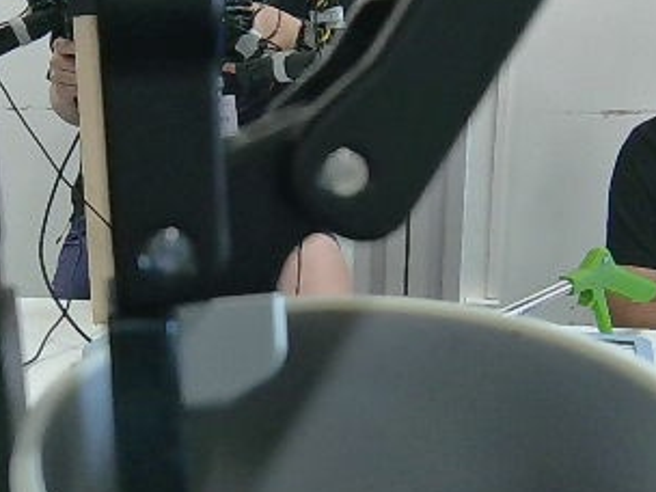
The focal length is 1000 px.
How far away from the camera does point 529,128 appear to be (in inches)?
95.85

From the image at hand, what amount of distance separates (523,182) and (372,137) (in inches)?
94.98

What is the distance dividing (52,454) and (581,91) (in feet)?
7.892

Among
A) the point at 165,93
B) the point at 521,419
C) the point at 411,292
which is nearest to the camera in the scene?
the point at 165,93

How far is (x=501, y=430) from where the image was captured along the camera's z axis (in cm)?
15.2

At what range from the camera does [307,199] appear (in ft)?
0.345

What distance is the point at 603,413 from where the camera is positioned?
14.1cm

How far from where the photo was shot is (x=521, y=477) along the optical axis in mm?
151

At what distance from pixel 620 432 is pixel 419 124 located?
5.9 centimetres

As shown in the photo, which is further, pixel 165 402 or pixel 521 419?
pixel 521 419

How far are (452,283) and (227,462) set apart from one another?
417 millimetres

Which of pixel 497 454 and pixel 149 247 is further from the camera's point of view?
pixel 497 454

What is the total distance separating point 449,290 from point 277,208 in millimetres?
461

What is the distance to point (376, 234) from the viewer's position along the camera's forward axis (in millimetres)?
107

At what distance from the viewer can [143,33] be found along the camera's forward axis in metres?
0.098

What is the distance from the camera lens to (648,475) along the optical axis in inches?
5.25

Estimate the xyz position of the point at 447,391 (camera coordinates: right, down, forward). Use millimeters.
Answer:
(18, 22, 155)

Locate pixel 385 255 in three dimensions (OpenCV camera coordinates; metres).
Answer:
(0.031, 0.006, 0.559)

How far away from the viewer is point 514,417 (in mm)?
151

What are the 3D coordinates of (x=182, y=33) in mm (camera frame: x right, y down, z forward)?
(-14, -21, 98)

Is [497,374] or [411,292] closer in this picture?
[497,374]

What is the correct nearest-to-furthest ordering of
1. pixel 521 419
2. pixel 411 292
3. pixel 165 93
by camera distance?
pixel 165 93
pixel 521 419
pixel 411 292
